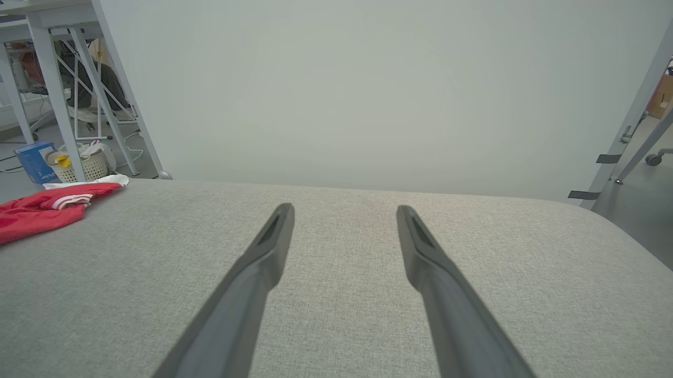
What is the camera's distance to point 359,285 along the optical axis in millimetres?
258

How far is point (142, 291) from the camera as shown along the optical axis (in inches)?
10.17

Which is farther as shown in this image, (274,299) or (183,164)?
(183,164)

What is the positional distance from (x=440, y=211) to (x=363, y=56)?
33.1cm

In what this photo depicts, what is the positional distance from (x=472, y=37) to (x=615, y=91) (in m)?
0.272

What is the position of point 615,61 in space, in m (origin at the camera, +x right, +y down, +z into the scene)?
(0.476, -0.213, 0.410)

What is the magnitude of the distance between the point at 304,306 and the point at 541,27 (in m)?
0.560

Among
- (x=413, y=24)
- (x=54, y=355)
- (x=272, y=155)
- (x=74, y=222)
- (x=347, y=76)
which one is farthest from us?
(x=272, y=155)

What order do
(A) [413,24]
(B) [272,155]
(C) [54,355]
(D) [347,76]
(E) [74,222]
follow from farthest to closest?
(B) [272,155] → (D) [347,76] → (A) [413,24] → (E) [74,222] → (C) [54,355]

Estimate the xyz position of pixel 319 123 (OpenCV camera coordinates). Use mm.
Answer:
(-34, -146, 589)

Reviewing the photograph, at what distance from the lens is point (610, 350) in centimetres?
20.2

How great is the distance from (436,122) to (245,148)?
18.32 inches

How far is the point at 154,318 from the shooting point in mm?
233

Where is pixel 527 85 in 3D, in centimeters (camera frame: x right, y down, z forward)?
(35.1, -18.6, 46.2)

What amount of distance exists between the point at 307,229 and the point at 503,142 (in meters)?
0.446

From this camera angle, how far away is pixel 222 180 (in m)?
0.740

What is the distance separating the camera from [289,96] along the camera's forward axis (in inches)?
22.67

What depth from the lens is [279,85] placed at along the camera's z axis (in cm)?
56.9

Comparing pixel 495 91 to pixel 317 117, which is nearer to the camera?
pixel 495 91

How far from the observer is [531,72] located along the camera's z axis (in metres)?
0.450

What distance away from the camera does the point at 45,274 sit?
281mm

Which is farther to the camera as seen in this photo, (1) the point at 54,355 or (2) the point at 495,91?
(2) the point at 495,91

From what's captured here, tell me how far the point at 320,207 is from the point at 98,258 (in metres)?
0.282
